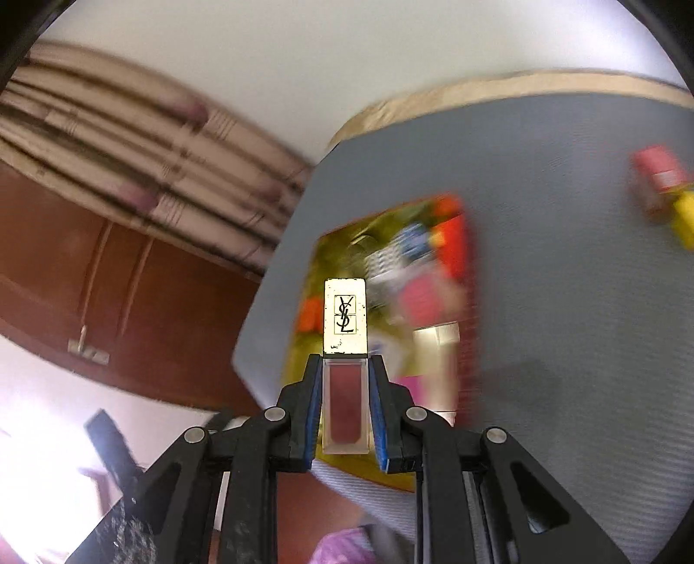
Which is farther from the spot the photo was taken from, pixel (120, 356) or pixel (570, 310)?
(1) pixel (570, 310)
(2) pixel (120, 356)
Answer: 2
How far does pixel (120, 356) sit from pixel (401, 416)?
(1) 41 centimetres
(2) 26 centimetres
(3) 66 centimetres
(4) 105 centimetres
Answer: 4
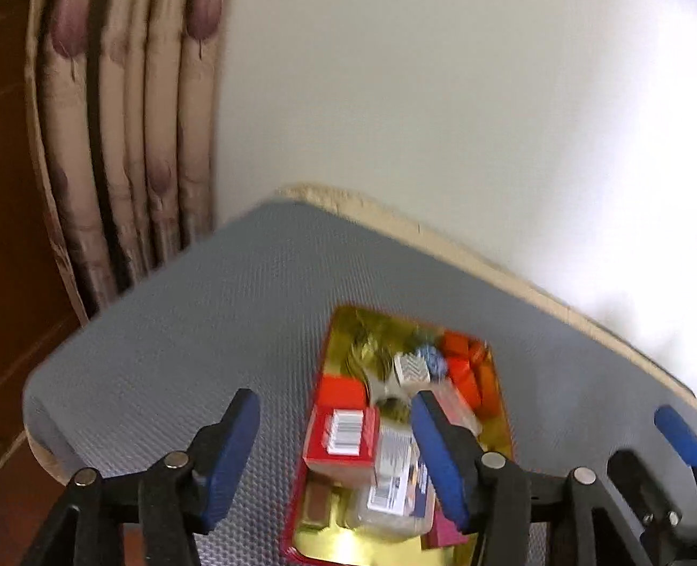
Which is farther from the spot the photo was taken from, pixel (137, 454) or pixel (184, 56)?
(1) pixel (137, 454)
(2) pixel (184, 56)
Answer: 2
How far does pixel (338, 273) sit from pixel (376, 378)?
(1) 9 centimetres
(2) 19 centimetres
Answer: 2
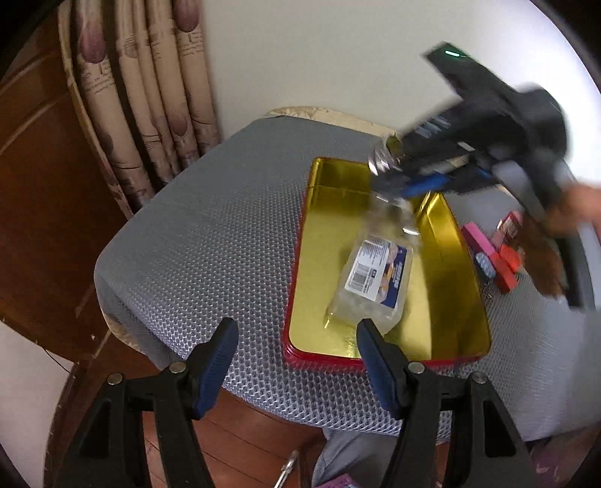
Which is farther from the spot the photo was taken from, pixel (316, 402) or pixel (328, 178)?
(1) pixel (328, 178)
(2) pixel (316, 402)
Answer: 1
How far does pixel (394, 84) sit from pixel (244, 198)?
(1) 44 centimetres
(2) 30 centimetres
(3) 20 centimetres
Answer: 1
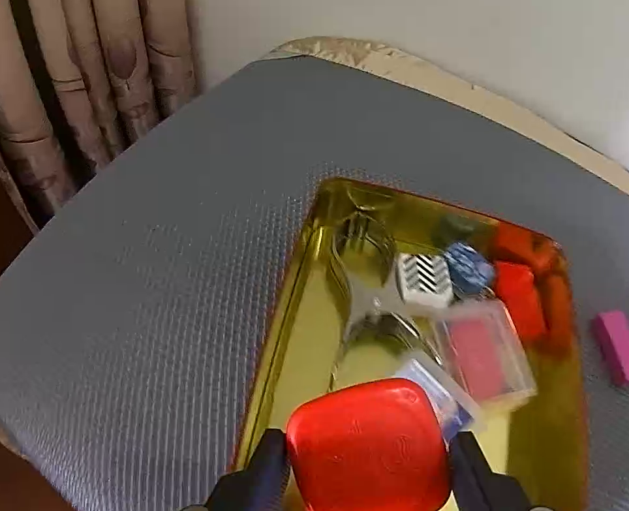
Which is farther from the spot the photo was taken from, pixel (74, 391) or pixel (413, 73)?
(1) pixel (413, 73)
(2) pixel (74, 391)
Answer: 1
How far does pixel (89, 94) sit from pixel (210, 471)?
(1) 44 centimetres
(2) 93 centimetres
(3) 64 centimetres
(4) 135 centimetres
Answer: 3
